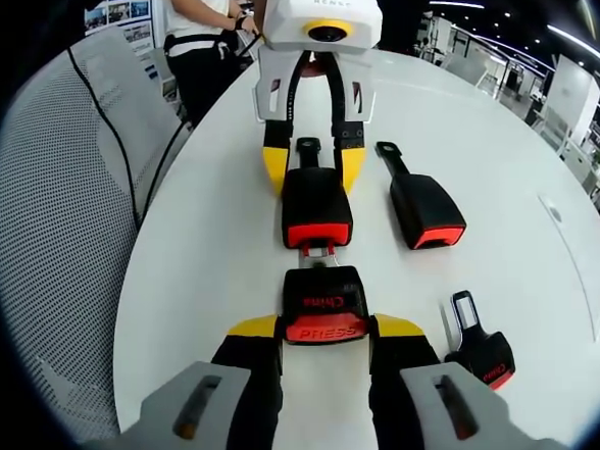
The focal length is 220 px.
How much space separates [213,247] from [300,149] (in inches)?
5.79

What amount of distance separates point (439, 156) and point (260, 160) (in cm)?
24.2

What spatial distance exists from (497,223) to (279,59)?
28.6cm

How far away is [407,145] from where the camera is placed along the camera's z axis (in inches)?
10.29

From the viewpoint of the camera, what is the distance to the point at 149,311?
13.1 centimetres

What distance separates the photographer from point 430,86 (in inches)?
19.30

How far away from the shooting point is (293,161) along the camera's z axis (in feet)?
0.78

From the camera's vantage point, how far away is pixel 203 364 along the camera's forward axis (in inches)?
2.39

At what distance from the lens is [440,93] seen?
0.45 m

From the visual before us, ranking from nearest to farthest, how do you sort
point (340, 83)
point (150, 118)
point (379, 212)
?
1. point (340, 83)
2. point (379, 212)
3. point (150, 118)

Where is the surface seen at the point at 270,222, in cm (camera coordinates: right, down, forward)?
(-2.5, -0.2, 18.4)

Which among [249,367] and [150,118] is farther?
[150,118]

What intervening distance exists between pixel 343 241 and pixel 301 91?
39.2cm

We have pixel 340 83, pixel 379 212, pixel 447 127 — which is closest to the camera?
pixel 340 83

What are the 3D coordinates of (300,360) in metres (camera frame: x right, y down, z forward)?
(-0.001, 0.084, 0.115)

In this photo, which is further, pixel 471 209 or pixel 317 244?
pixel 471 209

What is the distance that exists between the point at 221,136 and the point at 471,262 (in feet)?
1.15

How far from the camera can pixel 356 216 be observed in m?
0.19

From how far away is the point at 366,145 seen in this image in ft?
0.85

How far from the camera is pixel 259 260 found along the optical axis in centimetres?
16.2

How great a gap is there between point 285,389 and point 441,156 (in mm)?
323

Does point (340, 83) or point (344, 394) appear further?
point (340, 83)

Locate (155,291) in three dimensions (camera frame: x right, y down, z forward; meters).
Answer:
(-0.119, 0.053, 0.142)
